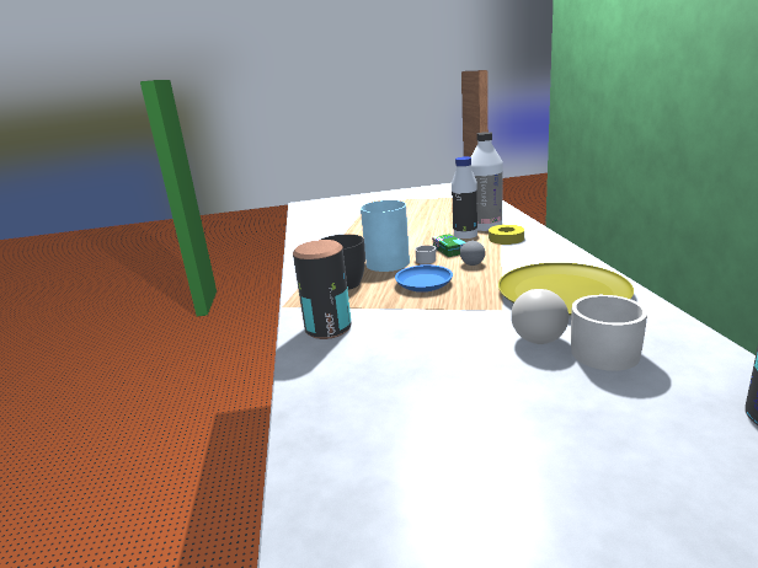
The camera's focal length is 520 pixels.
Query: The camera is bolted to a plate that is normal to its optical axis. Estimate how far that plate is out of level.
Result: around 67 degrees
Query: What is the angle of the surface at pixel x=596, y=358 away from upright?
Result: around 4 degrees
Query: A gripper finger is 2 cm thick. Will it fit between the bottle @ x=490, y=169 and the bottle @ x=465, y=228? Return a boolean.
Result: false
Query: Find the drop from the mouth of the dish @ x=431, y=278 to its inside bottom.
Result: around 1 cm
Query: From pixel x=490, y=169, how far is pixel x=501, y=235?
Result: around 14 cm
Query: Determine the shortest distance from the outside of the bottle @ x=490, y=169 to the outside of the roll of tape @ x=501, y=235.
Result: around 3 cm
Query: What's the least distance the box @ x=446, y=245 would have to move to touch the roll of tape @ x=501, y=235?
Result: around 7 cm
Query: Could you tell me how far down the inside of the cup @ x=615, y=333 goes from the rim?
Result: around 6 cm
